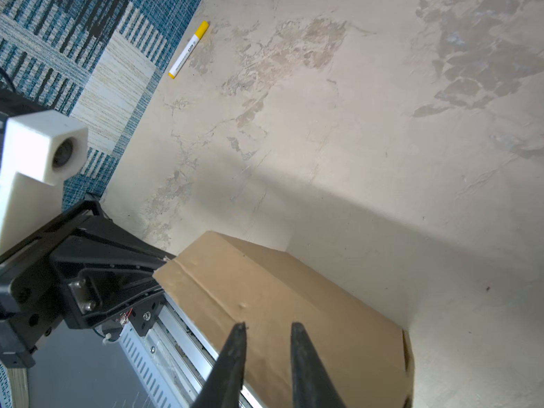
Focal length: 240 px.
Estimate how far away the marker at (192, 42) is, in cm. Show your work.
True size ≈ 14.0 cm
Endpoints: (170, 76), (207, 22)
Size in the image = √((207 − 170)² + (76 − 22)²) = 65 px
Distance = focal length × true size ÷ size in the image = 240 × 14.0 ÷ 65 = 51.7 cm
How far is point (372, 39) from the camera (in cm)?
32.7
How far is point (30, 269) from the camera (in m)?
0.14
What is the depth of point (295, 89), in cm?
37.1
